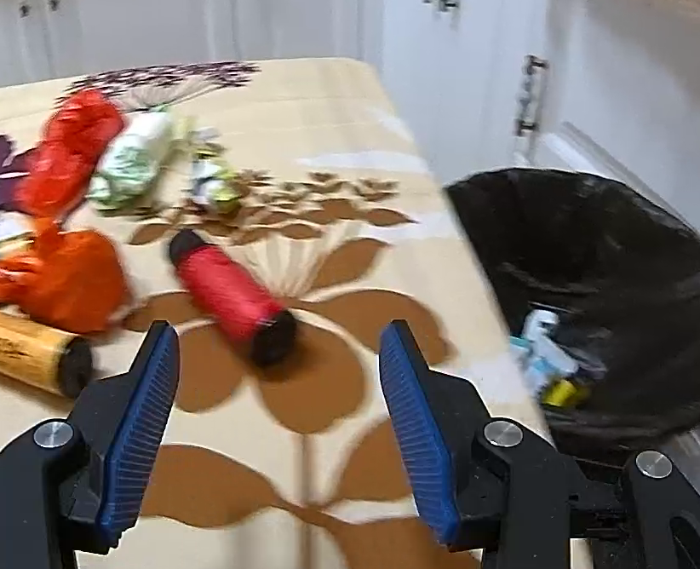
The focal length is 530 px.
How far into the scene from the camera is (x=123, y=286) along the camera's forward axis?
7.84 inches

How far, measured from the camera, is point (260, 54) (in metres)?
1.111

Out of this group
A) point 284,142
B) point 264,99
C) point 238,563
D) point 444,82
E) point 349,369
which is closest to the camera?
point 238,563

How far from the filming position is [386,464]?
0.163m

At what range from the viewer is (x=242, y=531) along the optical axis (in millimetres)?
143

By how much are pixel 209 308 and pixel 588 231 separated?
0.380 m

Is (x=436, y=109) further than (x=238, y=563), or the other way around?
(x=436, y=109)

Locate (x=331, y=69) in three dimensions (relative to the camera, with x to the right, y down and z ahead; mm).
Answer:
(-13, -177, 409)

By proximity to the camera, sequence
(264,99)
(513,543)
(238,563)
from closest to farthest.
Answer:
(513,543), (238,563), (264,99)

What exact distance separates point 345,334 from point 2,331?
13.0 cm

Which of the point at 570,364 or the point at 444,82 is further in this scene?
the point at 444,82

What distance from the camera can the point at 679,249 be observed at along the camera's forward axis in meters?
0.382

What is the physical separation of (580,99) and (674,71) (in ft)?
0.540

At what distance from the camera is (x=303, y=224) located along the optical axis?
0.252 metres

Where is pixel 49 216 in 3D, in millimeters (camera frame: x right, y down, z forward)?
(-160, -33, 247)

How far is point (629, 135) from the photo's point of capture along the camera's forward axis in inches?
20.20

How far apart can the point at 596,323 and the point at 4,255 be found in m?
0.444

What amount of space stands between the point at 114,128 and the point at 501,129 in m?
0.637

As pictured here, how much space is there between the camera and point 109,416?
0.274 feet

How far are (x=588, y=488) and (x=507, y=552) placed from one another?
0.024m

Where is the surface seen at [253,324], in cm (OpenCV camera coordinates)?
(-3.3, 1.4, 17.8)

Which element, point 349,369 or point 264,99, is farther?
point 264,99

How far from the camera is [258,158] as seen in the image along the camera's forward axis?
0.980ft
